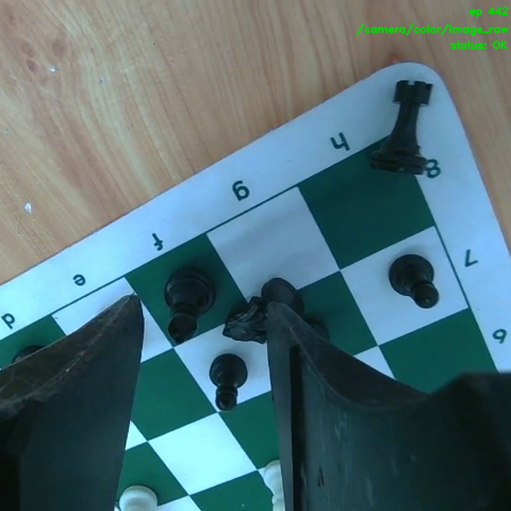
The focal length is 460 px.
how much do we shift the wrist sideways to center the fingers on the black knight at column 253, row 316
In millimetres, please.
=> 18 mm to the right
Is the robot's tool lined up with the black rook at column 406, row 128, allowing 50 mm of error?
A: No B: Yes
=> A
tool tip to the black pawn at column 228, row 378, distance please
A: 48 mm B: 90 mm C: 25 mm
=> A
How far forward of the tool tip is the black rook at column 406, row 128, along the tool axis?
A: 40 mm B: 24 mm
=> A
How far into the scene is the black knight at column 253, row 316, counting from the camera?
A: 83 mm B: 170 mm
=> B
